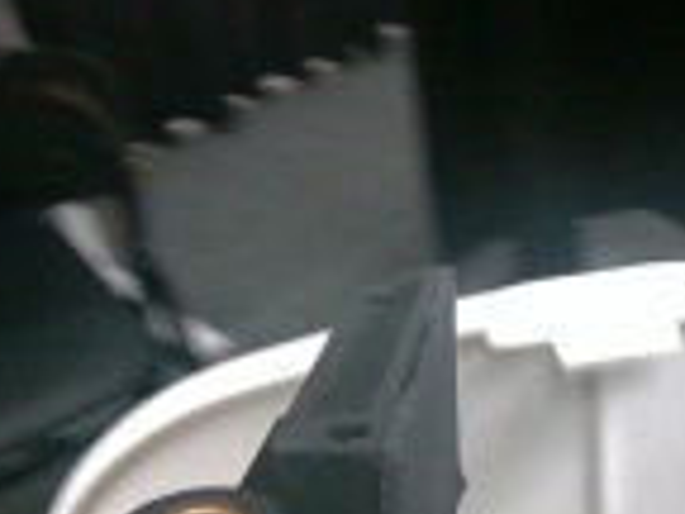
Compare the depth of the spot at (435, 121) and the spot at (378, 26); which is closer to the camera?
spot at (435, 121)
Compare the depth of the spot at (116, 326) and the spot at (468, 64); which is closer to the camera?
spot at (116, 326)
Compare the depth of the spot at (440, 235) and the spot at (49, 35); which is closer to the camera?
spot at (440, 235)
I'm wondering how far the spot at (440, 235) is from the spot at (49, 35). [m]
0.92
